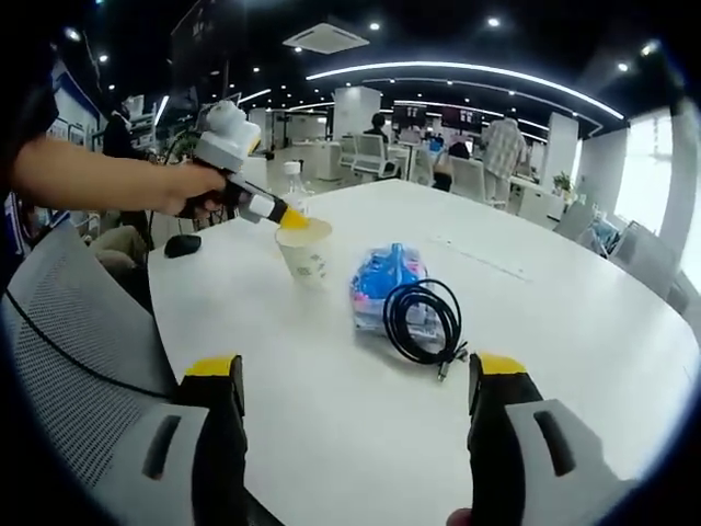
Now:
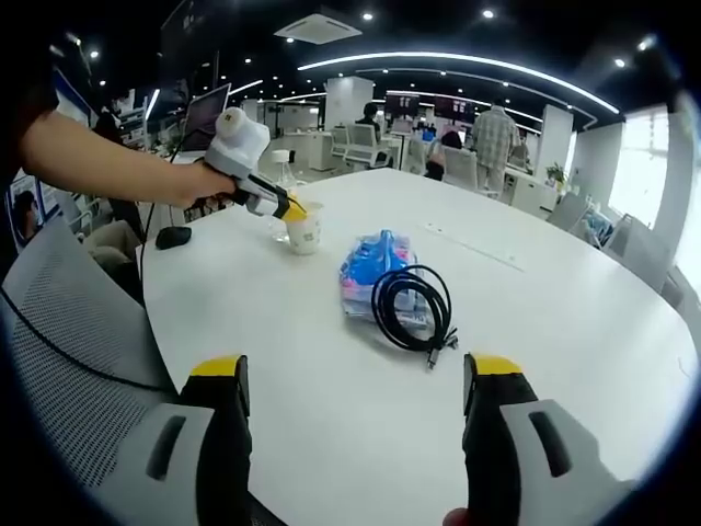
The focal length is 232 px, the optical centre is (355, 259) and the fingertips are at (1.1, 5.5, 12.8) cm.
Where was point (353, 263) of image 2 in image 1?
[364, 276]
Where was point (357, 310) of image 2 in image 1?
[369, 324]
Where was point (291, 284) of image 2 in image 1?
[302, 297]
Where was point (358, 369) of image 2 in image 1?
[369, 382]
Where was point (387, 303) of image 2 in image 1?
[398, 317]
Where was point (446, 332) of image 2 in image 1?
[456, 345]
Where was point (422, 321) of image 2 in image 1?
[432, 334]
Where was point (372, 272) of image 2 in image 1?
[384, 285]
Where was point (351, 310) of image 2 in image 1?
[362, 324]
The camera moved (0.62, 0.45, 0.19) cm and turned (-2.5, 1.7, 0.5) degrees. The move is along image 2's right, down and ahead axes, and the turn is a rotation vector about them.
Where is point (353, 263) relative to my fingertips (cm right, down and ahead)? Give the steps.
In image 1: (364, 276)
Lens distortion: small
Corrected for the turn = (364, 276) rotated by (2.5, -1.7, -0.5) degrees = (357, 266)
Shift in x = 357 - 353 = 4 px, too small to triangulate
Depth by eye ≈ 37.5 cm
Right of the camera = (x - centre x) · depth / focal length = (353 - 355) · 37.5 / 232 = -0.3 cm
Down from the camera = (y - centre y) · depth / focal length = (263 - 259) · 37.5 / 232 = 0.6 cm
From the fingertips = (right, down, depth) - fingertips = (-0.3, 0.6, 37.5) - (1.1, 5.5, 12.8) = (-1.4, -4.9, 24.7) cm
Is that point where the fingertips would close? no
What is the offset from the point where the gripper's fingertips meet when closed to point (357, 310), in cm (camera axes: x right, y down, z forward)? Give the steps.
In image 1: (369, 324)
Lens distortion: small
Corrected for the turn = (369, 324) rotated by (2.5, -1.7, -0.5) degrees = (362, 313)
Shift in x = 362 - 357 = 5 px, too small to triangulate
Depth by eye ≈ 28.2 cm
Right of the camera ≈ 0.3 cm
Down from the camera ≈ 6.4 cm
From the fingertips = (right, down, depth) - fingertips = (0.3, 6.4, 28.2) - (1.1, 5.5, 12.8) = (-0.8, 0.9, 15.4) cm
Is that point where the fingertips would close? no
